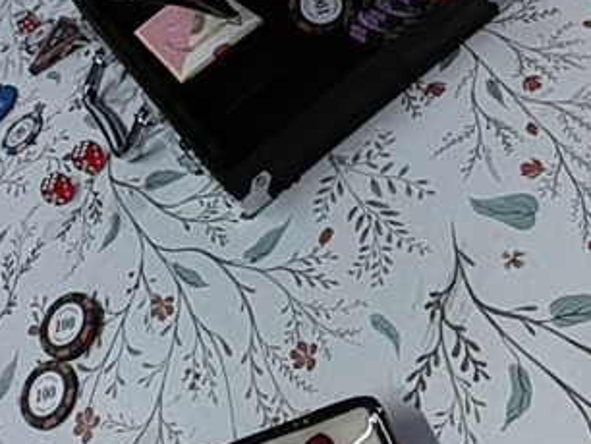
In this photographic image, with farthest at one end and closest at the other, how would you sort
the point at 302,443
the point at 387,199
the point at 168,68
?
1. the point at 168,68
2. the point at 387,199
3. the point at 302,443

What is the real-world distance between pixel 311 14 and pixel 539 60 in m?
0.14

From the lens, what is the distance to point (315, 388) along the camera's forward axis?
282 mm

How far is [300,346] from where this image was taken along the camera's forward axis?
0.973 ft

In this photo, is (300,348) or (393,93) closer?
(300,348)

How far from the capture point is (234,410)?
0.957 ft

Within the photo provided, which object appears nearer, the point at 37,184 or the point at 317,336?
the point at 317,336

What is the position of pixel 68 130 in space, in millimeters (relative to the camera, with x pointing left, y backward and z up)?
(168, -464, 66)

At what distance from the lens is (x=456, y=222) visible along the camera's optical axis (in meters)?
0.30

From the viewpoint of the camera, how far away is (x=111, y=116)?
0.44 metres

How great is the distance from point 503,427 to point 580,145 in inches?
5.54

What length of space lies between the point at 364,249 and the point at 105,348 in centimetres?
14.9

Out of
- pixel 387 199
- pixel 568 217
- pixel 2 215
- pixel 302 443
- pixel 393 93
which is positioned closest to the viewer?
pixel 302 443

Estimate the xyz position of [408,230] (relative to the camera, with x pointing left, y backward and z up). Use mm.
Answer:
(-53, -307, -4)

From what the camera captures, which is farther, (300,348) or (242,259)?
(242,259)

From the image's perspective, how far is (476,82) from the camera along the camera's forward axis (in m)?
0.34

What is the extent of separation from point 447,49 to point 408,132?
58 mm

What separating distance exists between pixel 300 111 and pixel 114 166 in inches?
5.28

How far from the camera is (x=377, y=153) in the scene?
339 mm

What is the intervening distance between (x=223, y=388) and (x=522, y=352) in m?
0.14

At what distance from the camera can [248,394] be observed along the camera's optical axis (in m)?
0.29

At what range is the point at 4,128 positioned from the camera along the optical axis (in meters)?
0.50

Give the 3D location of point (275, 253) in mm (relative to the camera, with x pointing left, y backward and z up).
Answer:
(10, -330, -16)
